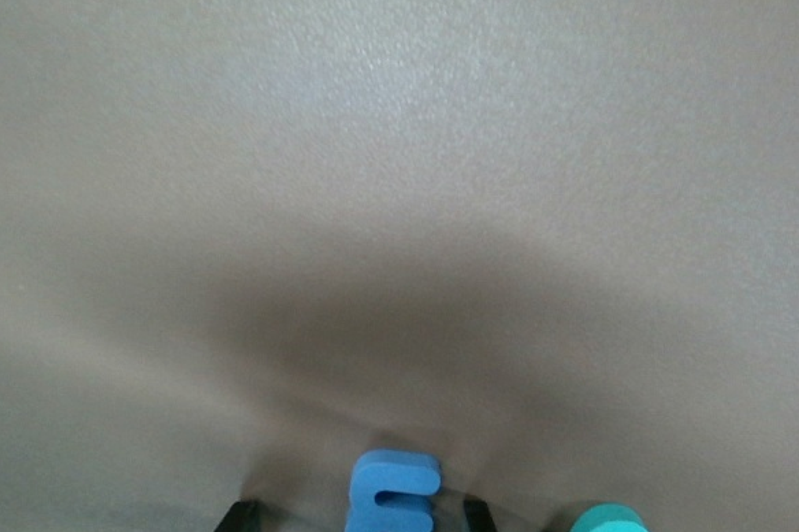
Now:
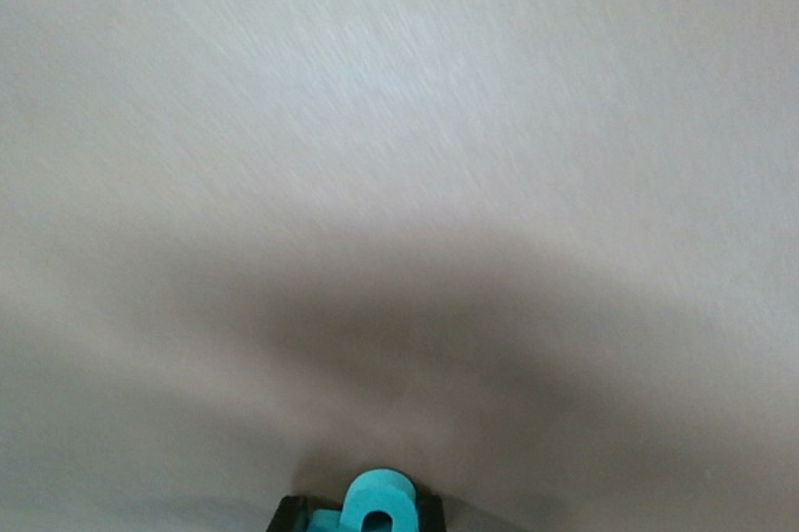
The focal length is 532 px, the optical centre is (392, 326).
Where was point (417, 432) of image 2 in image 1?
[645, 428]
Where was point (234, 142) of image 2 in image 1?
[492, 113]
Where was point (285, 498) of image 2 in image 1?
on the gripper
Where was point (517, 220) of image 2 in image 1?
[783, 204]
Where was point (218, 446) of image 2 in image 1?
[431, 439]
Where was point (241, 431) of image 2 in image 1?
[458, 424]
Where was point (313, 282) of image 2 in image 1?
[558, 265]
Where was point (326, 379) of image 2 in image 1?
[557, 369]
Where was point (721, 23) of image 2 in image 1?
out of view
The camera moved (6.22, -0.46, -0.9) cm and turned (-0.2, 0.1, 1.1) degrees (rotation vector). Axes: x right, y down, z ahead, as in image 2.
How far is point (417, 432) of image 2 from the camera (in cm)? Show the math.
Match in image 1: (645, 428)
Lens distortion: small
Without the rotation = (645, 428) rotated by (0.2, -0.1, -1.1) degrees = (646, 421)
Parallax in x = 646 - 417 = 229 px
Pixels from centre = 646 - 392 = 254 px
Depth = (focal length * move right - pixels from centre * move ahead) / parallax = (532 * 6.22 - 254 * (-0.9)) / 229 = (3309.04 - (-228.6)) / 229 = 3537.64 / 229 = 15.4 cm
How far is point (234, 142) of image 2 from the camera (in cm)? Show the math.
Match in image 1: (492, 113)
Lens distortion: small
Without the rotation = (492, 113) rotated by (0.2, -0.1, -1.1) degrees = (487, 109)
Parallax in x = 487 - 234 = 253 px
Pixels from centre = 487 - 392 = 95 px
Depth = (focal length * move right - pixels from centre * move ahead) / parallax = (532 * 6.22 - 95 * (-0.9)) / 253 = (3309.04 - (-85.5)) / 253 = 3394.54 / 253 = 13.4 cm
